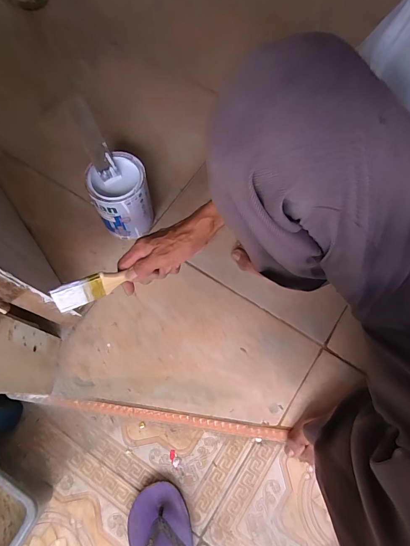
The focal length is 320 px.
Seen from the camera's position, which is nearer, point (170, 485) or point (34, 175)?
point (170, 485)

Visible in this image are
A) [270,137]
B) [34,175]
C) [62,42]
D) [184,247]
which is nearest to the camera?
[270,137]

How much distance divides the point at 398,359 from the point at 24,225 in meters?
0.679

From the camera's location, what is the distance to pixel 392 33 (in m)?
0.298

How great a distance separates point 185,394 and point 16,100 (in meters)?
0.792

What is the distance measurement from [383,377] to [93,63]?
0.962 metres

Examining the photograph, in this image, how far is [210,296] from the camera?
0.600m

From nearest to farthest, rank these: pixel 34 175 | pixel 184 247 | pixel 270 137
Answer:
pixel 270 137 → pixel 184 247 → pixel 34 175

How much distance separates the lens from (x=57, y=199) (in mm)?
701

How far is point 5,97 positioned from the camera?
805 millimetres

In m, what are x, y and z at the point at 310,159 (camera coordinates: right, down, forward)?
(0.063, -0.066, 0.209)

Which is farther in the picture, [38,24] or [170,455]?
[38,24]

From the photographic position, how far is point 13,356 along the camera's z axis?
0.423 meters

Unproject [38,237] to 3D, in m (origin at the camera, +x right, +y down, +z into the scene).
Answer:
(-0.343, -0.065, 0.646)

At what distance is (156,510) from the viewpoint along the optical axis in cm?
48.6

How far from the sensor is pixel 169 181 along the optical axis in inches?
28.56

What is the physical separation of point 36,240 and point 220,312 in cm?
39.9

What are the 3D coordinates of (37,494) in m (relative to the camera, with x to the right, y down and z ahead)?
(-0.305, 0.407, 0.505)

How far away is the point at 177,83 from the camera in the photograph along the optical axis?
81.6 centimetres

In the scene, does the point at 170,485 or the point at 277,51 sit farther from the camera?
the point at 170,485

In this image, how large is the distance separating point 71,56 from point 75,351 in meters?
0.755

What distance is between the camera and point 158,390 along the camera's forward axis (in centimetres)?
52.5

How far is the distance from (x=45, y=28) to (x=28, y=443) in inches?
39.02
